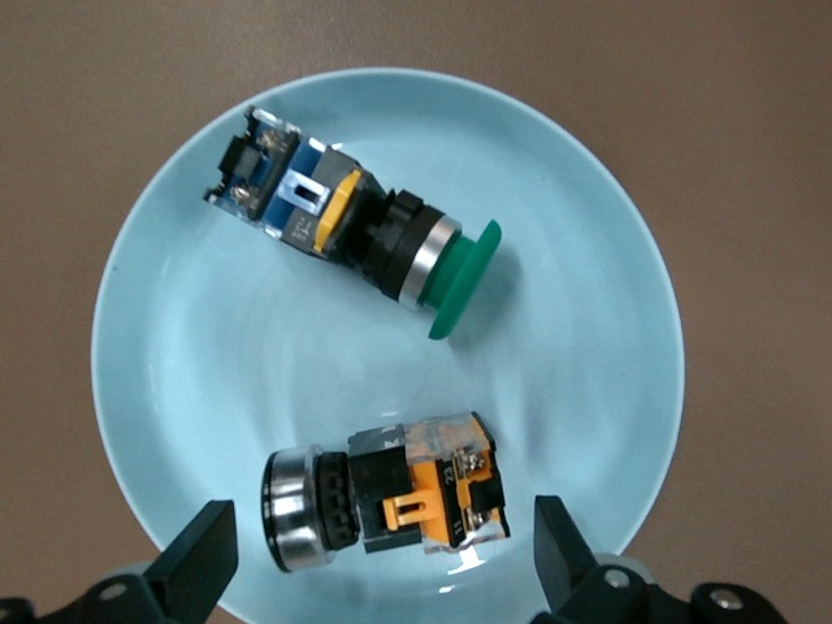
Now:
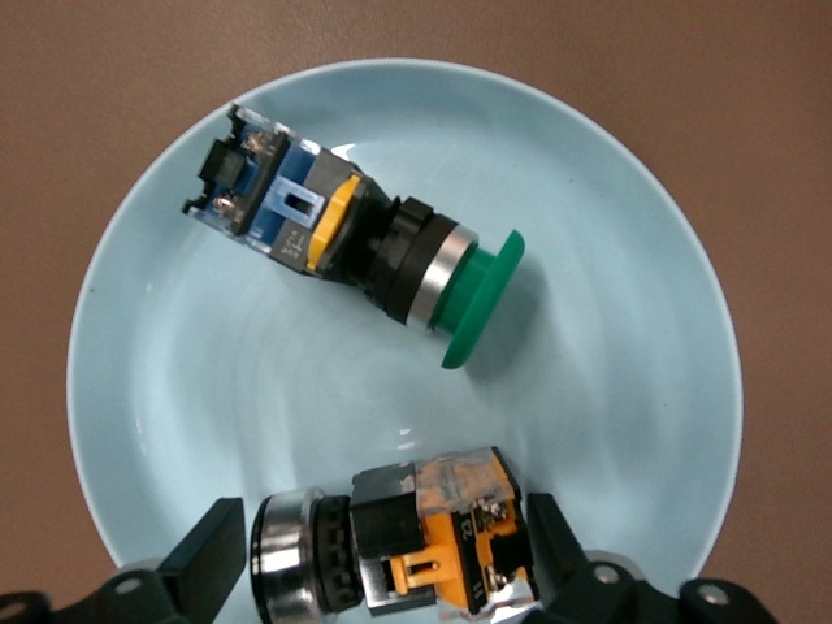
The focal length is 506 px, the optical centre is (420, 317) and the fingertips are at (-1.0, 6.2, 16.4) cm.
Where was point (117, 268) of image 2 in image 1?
[138, 249]
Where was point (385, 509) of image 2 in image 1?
[378, 459]
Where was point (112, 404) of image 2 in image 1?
[132, 372]
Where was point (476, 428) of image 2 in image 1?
[458, 394]
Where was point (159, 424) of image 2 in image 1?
[173, 390]
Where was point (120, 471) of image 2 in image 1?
[138, 431]
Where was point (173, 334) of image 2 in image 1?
[187, 310]
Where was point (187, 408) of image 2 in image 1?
[199, 376]
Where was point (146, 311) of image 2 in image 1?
[162, 289]
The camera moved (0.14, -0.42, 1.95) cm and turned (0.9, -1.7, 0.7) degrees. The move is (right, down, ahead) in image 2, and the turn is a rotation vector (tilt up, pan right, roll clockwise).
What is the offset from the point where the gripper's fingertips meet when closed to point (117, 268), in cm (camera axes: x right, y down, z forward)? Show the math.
Same point in image 1: (138, 249)
Lens distortion: small
Without the rotation = (138, 249) rotated by (-0.9, 1.7, -0.7) degrees = (157, 261)
Parallax in x = 157 − 117 = 40 px
Pixels from centre = 157 − 420 = -263 px
Depth = (focal length × move right − pixels from centre × move ahead) ÷ parallax = (506 × 0.14 − (-263) × 1.95) ÷ 40 = (70.84 − (-512.85)) ÷ 40 = 583.69 ÷ 40 = 14.6 cm
Right of the camera = (x − centre x) × depth ÷ focal length = (117 − 420) × 14.6 ÷ 506 = -8.7 cm
Down from the camera = (y − centre y) × depth ÷ focal length = (268 − 317) × 14.6 ÷ 506 = -1.4 cm
From the fingertips = (right, down, depth) − fingertips = (-8.7, -1.4, 14.6) − (-1.0, 6.2, 16.4) = (-7.7, -7.6, -1.8) cm
Between the fingers? no
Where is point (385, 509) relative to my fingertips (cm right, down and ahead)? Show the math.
Same point in image 1: (378, 459)
Lens distortion: small
Without the rotation = (378, 459) rotated by (-0.9, 1.7, -0.7) degrees = (395, 468)
Parallax in y = 468 − 509 = -41 px
Pixels from centre = 468 − 317 = 151 px
Depth = (focal length × move down − pixels from centre × move ahead) ÷ parallax = (506 × (-0.42) − 151 × 1.95) ÷ (-41) = (-212.52 − 294.45) ÷ (-41) = -506.97 ÷ (-41) = 12.4 cm
Right of the camera = (x − centre x) × depth ÷ focal length = (385 − 420) × 12.4 ÷ 506 = -0.9 cm
Down from the camera = (y − centre y) × depth ÷ focal length = (509 − 317) × 12.4 ÷ 506 = 4.7 cm
From the fingertips = (right, down, depth) − fingertips = (-0.9, 4.7, 12.4) − (-1.0, 6.2, 16.4) = (0.1, -1.5, -4.0) cm
Between the fingers? no
